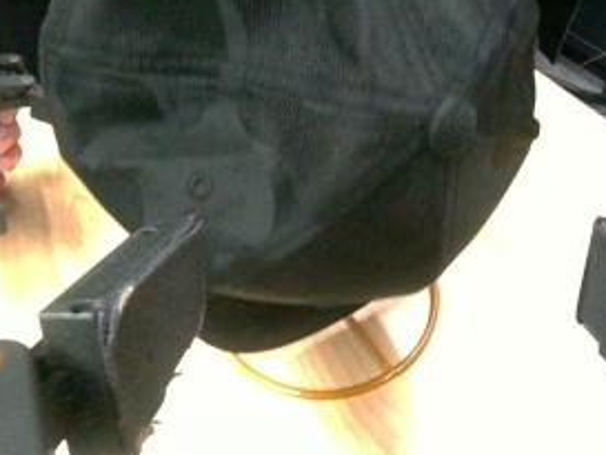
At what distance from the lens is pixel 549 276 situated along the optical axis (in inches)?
13.40

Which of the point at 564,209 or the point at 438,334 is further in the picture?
the point at 564,209

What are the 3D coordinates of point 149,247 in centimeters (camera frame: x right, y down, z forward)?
(-2.5, 0.3, 8.3)

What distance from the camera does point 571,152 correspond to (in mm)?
427

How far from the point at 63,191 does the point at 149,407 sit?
37.3 cm

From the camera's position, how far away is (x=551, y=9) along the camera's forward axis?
1.406 m

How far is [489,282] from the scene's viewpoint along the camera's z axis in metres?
0.338

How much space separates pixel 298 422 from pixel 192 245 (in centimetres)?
22.1

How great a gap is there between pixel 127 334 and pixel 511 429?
0.890 feet

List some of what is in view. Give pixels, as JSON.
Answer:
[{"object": "cap", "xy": [296, 132]}]

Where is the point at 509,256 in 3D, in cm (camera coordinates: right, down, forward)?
(15.6, 2.2, 35.3)

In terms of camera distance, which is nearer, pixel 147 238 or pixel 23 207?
pixel 147 238

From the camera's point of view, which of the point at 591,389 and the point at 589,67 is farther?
the point at 589,67

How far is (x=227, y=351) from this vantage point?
0.311 m

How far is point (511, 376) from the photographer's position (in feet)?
0.964

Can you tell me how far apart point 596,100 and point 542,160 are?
4.305 ft

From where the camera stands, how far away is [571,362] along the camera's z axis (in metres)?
0.297

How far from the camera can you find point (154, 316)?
7.7 centimetres
